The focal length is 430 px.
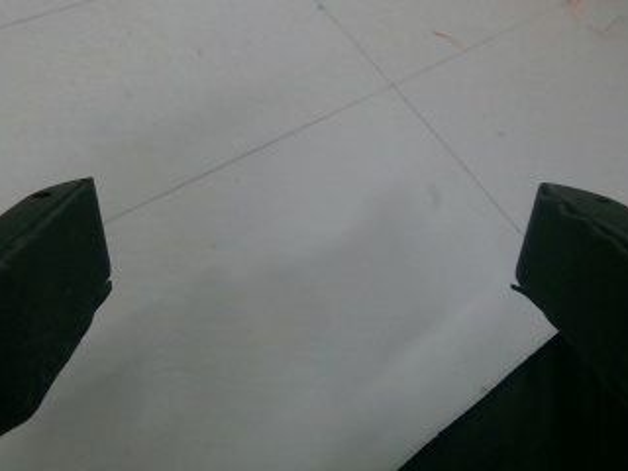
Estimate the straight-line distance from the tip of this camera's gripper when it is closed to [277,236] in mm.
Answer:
35

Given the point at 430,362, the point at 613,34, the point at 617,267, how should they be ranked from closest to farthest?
the point at 617,267 < the point at 430,362 < the point at 613,34

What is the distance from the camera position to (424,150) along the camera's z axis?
16.7cm

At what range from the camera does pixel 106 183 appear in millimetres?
137

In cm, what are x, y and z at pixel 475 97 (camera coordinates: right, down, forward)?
(6.8, -5.8, 18.3)

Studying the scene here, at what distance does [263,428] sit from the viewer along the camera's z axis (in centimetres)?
11.7

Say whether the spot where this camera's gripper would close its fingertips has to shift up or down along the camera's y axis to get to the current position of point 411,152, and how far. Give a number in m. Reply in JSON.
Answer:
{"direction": "up", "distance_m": 0.027}

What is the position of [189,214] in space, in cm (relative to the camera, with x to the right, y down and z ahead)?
(-4.1, -0.7, 13.8)

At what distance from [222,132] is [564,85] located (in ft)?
0.504

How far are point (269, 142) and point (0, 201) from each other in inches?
3.54

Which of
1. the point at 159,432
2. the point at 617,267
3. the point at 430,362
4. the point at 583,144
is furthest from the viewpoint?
the point at 583,144

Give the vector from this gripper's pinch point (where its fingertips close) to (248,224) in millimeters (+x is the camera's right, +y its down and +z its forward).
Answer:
(-20, 1, 33)

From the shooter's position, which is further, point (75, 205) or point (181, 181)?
point (181, 181)

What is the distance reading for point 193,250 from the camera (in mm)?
133

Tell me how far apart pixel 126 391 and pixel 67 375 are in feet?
0.055

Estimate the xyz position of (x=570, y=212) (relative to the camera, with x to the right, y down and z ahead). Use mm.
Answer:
(42, -4, 72)

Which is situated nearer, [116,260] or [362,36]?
[116,260]

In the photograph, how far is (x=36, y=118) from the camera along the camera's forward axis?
14.1 cm

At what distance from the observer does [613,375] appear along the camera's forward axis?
2.65 inches

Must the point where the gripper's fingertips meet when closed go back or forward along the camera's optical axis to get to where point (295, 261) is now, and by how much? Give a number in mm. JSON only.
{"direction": "forward", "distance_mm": 31}

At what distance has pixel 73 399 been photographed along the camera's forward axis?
11.0 centimetres

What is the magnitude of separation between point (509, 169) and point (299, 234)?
0.090 meters

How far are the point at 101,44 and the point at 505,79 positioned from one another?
16.9 centimetres

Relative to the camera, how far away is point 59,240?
2.77 inches

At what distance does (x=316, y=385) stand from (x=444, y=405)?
39 mm

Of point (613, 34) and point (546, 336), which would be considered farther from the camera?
point (613, 34)

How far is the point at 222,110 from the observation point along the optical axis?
0.157 meters
